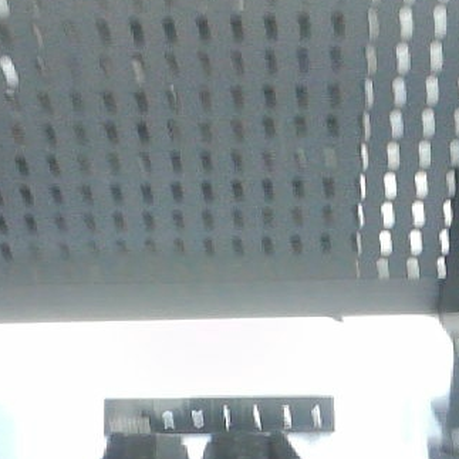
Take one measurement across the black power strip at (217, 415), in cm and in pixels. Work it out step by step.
Physical span ≈ 12.7 cm
Edges: (104, 417), (334, 414)
Span in the image = √((334 - 104)² + (417 - 414)²) = 230 px
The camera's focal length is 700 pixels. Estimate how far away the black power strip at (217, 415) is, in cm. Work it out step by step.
Distance = focal length × physical span / span in the image = 700 × 12.7 / 230 = 38.7 cm
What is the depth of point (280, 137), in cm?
36.0
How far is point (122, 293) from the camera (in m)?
0.400
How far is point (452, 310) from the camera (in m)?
0.393
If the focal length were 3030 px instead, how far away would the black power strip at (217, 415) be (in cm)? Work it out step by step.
Distance = focal length × physical span / span in the image = 3030 × 12.7 / 230 = 167.3 cm
